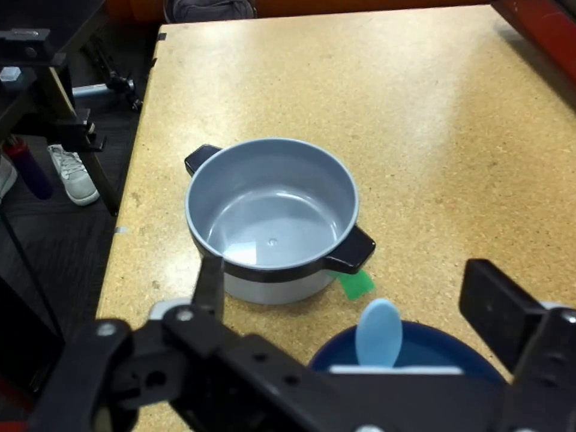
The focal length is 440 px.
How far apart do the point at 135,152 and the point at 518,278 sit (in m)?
0.35

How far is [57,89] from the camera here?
0.39m

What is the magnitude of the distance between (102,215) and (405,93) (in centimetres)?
105.1

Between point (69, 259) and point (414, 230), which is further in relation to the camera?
point (69, 259)

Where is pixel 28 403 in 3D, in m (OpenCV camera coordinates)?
(-0.324, 0.235, 0.532)

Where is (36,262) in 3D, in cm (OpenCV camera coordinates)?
(-68.9, 12.7, 116.7)

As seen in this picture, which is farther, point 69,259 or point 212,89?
point 69,259

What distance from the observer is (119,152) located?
4.787 ft

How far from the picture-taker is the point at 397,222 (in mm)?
374

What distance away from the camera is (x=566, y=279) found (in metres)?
0.34

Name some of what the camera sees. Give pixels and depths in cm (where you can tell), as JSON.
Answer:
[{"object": "green tape", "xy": [356, 286], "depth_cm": 33.4}, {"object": "spoon", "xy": [380, 335]}]

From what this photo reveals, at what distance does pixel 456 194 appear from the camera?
1.298ft

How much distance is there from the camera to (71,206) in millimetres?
1301

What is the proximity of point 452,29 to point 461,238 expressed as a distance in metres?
0.34

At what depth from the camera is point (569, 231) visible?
0.37 m

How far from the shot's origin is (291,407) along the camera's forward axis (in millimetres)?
76

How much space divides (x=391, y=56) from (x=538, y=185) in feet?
0.76

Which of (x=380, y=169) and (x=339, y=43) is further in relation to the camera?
(x=339, y=43)
